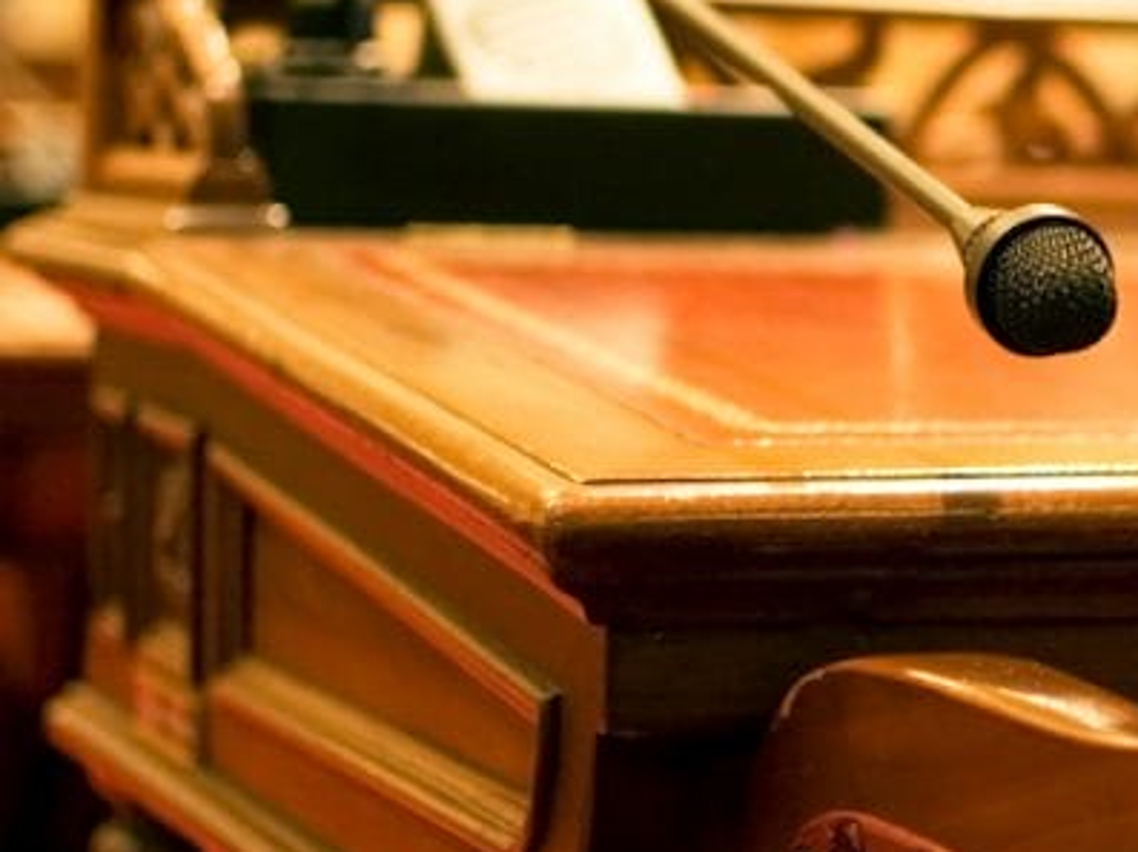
- The dark object on desk at (546, 162) — depth?
- 2.31 meters
- Estimate the camera's range to the microphone.
- 1.61 meters
- How far from the camera would you say the spot at pixel (838, 824) is?
- 1.57 meters
- Tell me if the spot at pixel (139, 586) is farther away than the spot at pixel (1059, 543). Write 1 for yes and 0 for no.
- 1
